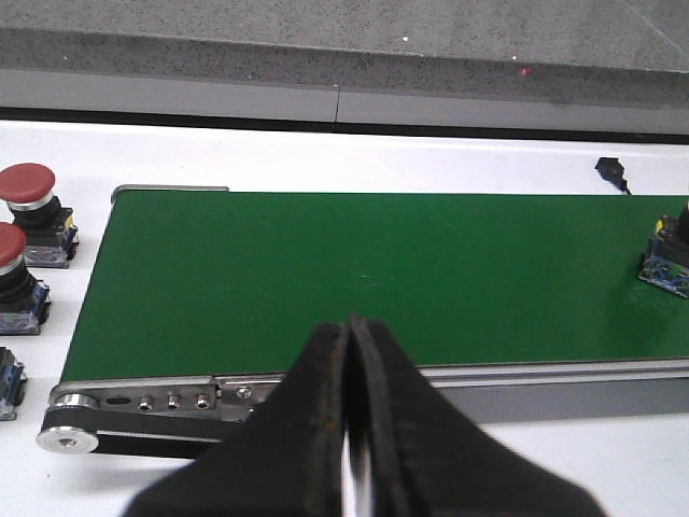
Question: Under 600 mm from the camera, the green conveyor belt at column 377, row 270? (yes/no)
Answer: Yes.

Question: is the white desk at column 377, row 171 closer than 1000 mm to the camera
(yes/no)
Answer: Yes.

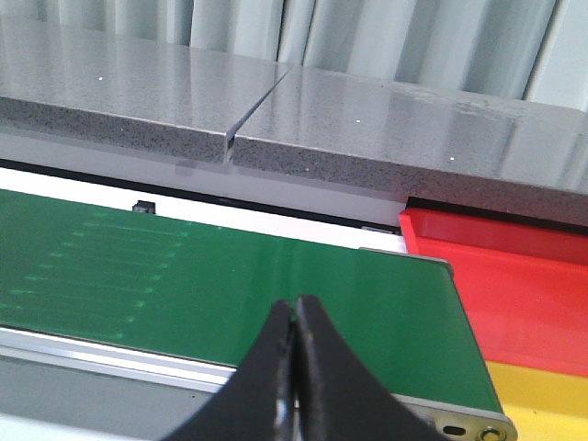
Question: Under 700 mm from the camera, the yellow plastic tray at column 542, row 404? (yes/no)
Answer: Yes.

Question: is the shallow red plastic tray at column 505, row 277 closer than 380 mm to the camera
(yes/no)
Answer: No.

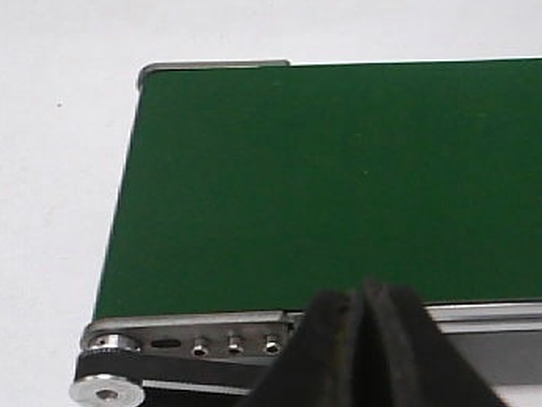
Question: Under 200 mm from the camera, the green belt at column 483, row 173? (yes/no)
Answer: No.

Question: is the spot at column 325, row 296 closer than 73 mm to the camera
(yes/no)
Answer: No.

